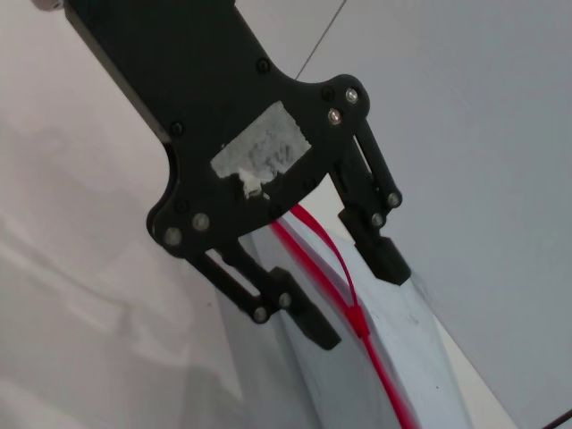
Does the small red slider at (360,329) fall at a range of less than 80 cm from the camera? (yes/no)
yes
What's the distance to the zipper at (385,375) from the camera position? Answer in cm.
35.5
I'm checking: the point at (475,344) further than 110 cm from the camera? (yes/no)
no
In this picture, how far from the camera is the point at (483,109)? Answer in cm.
42.2
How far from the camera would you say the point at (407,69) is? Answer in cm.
47.6
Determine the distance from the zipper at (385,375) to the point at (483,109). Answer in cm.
21.7
